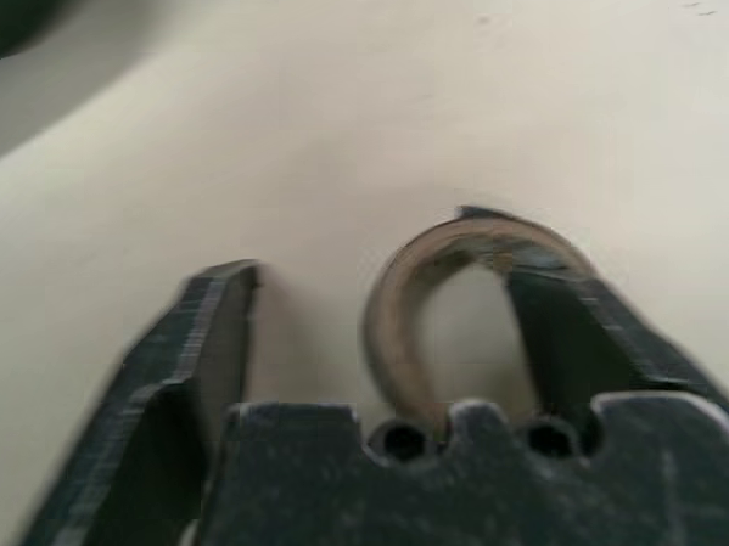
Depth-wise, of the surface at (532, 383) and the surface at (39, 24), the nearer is the surface at (532, 383).
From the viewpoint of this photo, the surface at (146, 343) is 67 millimeters away.
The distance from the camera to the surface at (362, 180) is 112 millimeters.
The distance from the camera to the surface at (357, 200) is 110 millimeters.
